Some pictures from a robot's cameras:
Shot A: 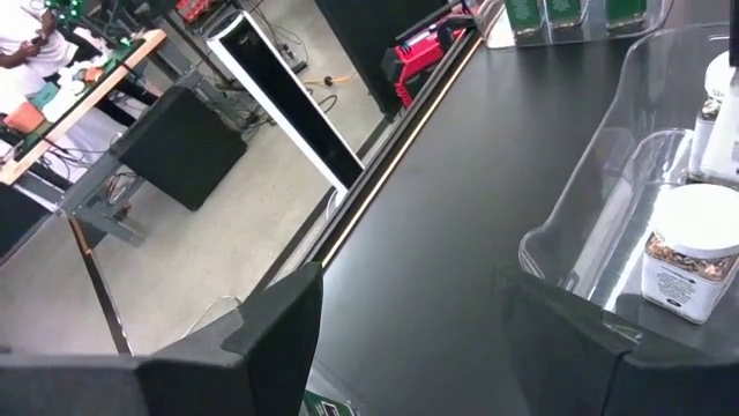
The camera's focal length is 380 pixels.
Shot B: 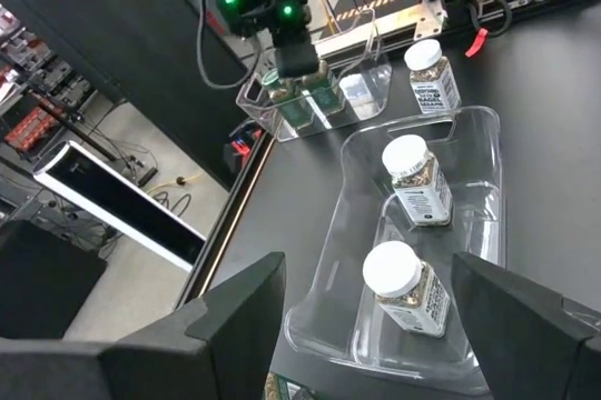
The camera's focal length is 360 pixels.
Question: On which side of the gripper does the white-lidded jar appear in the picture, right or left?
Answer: right

